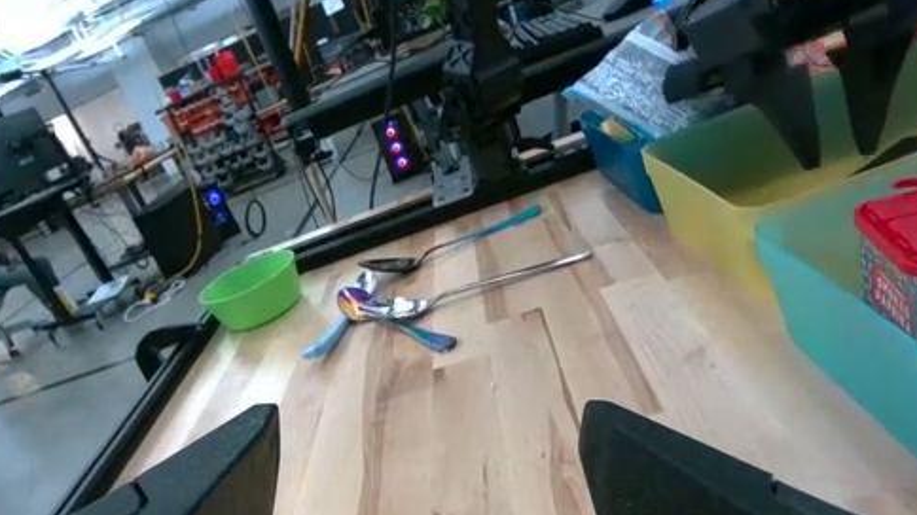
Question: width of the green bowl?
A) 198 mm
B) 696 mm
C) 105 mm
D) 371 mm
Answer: C) 105 mm

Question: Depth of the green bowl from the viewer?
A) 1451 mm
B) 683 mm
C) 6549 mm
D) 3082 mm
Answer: B) 683 mm

